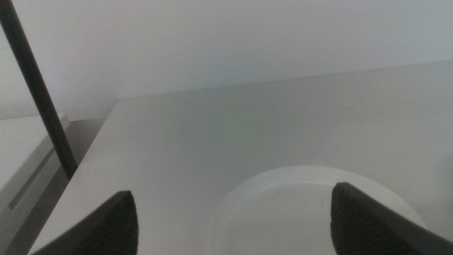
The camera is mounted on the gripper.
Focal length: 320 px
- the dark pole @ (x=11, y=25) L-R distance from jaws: left by 242 millimeters
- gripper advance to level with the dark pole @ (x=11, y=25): 277 millimeters
